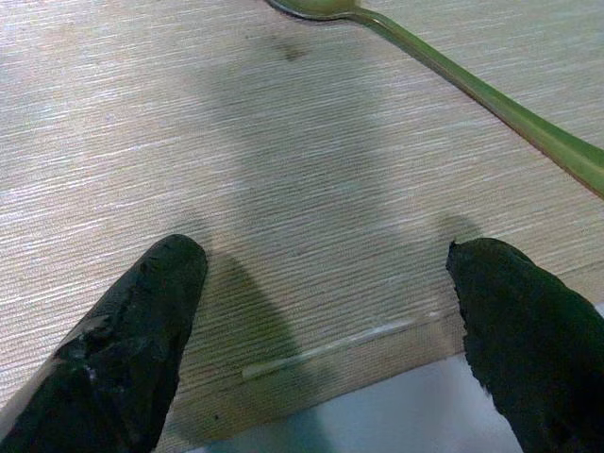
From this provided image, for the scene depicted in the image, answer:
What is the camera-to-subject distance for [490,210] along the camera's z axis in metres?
0.117

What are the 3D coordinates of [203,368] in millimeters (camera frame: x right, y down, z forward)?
(-24, 36, 93)

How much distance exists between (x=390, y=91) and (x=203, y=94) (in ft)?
0.218

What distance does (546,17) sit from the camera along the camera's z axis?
6.27 inches

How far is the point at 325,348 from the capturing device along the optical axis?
0.097m

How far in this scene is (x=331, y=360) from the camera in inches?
3.75

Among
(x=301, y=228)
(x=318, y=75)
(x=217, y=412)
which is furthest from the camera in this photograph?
(x=318, y=75)

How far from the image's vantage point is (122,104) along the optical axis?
0.131 metres

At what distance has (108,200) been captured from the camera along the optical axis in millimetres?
115

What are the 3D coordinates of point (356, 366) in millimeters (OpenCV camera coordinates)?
(13, 36, 95)

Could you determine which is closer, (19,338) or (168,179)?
(19,338)

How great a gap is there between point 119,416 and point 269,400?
3.7 cm

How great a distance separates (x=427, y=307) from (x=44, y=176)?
0.395 ft

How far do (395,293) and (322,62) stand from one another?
0.089 meters

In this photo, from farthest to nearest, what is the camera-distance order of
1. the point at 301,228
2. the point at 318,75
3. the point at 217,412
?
1. the point at 318,75
2. the point at 301,228
3. the point at 217,412

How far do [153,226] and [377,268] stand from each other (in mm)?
66

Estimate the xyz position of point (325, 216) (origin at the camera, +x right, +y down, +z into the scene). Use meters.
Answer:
(0.007, -0.002, 0.114)

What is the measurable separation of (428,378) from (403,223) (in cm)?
4.3

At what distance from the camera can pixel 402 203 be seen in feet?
0.384

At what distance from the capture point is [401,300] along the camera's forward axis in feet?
0.339

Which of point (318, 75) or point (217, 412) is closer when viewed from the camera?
point (217, 412)

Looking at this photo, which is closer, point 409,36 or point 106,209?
point 106,209

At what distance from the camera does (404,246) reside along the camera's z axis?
0.111 m
